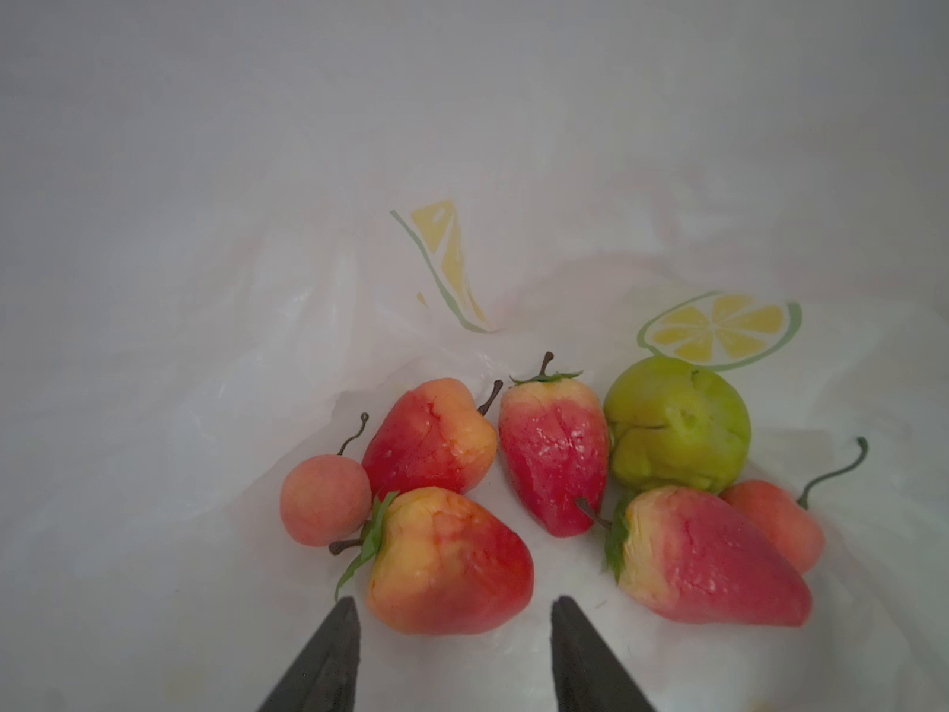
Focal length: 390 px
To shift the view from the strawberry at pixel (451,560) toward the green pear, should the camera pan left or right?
right
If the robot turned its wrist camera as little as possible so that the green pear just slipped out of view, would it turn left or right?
left
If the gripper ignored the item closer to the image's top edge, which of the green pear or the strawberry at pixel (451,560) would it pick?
the strawberry
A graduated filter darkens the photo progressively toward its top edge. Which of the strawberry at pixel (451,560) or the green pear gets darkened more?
the green pear
